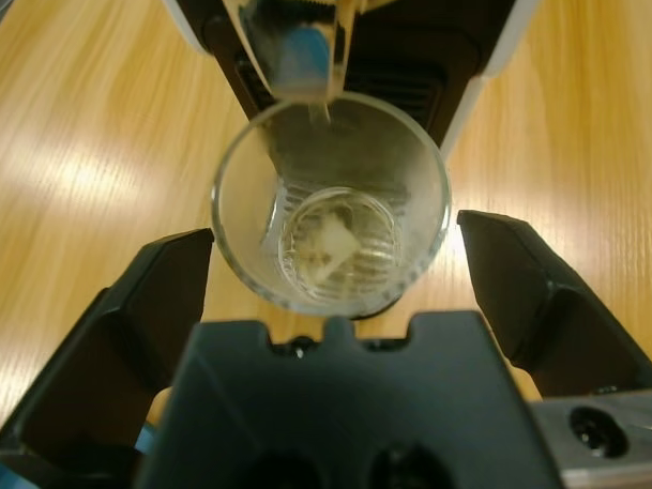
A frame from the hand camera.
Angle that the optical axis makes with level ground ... 73 degrees
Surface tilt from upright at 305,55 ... 12 degrees
